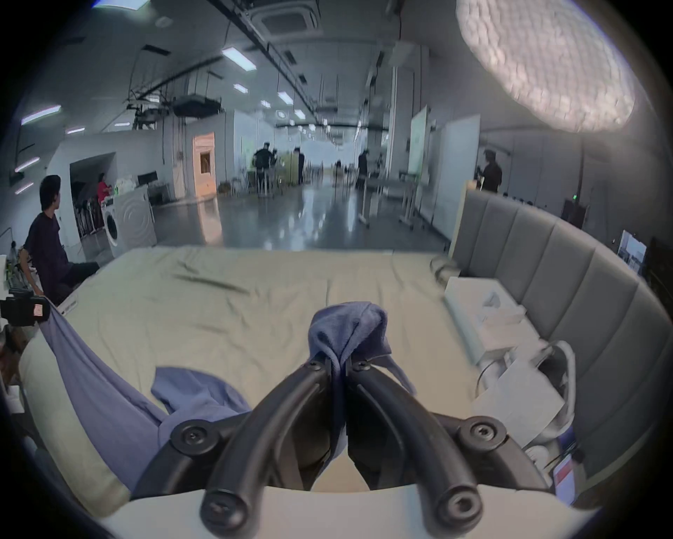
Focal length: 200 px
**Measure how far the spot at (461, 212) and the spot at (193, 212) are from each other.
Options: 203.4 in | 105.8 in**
203.4 in

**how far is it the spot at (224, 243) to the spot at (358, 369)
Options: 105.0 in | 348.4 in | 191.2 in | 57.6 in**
105.0 in

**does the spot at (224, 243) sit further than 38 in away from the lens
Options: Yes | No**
Yes

